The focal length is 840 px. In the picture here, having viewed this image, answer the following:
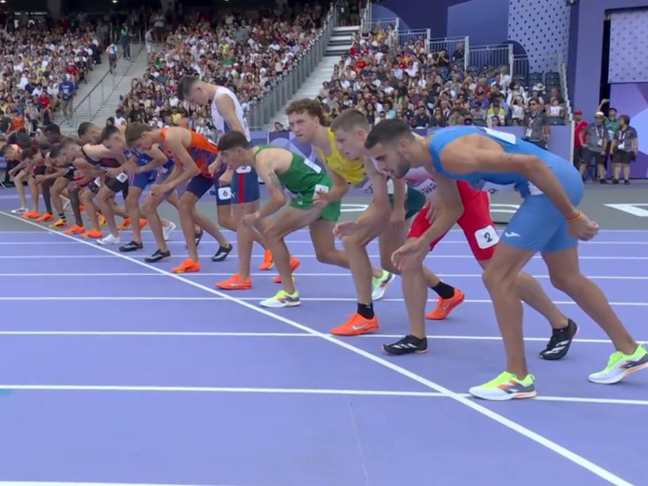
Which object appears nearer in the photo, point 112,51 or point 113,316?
point 113,316

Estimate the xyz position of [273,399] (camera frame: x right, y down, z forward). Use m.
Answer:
(-0.27, 0.85, 4.50)

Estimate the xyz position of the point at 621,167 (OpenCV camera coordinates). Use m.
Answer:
(7.51, -1.90, 21.48)

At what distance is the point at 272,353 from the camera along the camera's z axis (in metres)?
5.48

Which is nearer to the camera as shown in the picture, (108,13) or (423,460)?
(423,460)

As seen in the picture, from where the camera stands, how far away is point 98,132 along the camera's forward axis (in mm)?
10844

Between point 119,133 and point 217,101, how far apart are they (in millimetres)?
1650

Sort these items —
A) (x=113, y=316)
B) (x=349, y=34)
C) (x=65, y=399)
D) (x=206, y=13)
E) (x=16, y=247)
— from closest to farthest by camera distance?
1. (x=65, y=399)
2. (x=113, y=316)
3. (x=16, y=247)
4. (x=349, y=34)
5. (x=206, y=13)

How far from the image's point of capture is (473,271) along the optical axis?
8880mm

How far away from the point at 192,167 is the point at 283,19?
26.6 metres

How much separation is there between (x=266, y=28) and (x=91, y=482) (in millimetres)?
28798

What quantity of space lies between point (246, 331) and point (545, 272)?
3.79 meters

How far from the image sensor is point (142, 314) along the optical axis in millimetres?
6709

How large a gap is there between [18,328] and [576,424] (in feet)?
13.6

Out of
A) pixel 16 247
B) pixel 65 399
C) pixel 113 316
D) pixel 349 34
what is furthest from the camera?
pixel 349 34

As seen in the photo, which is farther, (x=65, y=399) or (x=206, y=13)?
(x=206, y=13)

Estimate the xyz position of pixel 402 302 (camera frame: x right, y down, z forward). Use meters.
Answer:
(0.67, 0.51, 7.20)

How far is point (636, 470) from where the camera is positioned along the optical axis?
11.6 ft

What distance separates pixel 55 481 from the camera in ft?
11.2

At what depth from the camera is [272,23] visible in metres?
31.9

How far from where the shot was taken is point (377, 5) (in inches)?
1169

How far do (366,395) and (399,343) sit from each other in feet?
3.11

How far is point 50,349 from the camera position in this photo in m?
5.57
